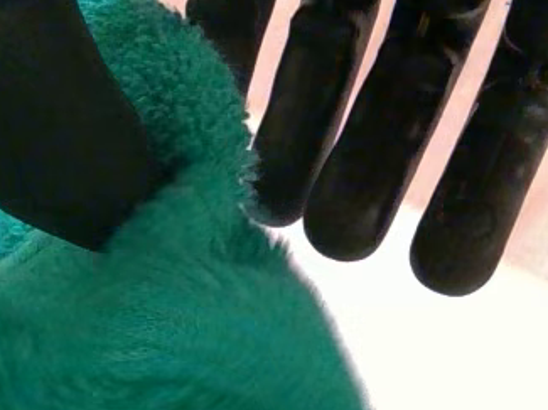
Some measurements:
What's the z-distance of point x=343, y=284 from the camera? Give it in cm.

Approx. 50.5 centimeters

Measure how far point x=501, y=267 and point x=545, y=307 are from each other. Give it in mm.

Approx. 53 millimeters

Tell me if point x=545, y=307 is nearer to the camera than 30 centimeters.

No

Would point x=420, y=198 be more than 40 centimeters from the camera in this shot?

Yes

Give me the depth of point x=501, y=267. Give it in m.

Approx. 0.623 meters

